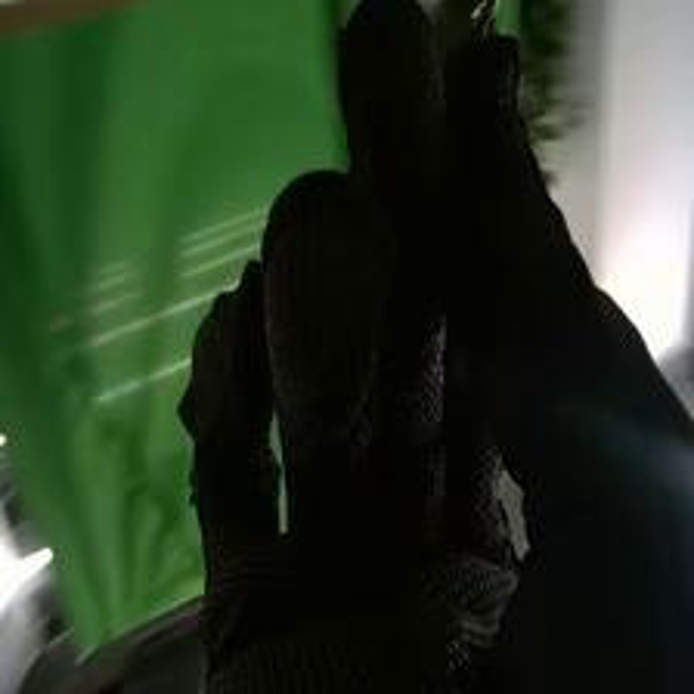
- depth to point x=274, y=159: 1185 mm
- point x=100, y=379 z-depth: 1113 mm
- range to point x=82, y=546: 1179 mm
- point x=125, y=326 camera range: 1116 mm
- point x=44, y=317 depth value: 1036 mm
- 3D distance between point x=274, y=159 and point x=125, y=326: 568 mm
- point x=1, y=342 depth value: 1008 mm
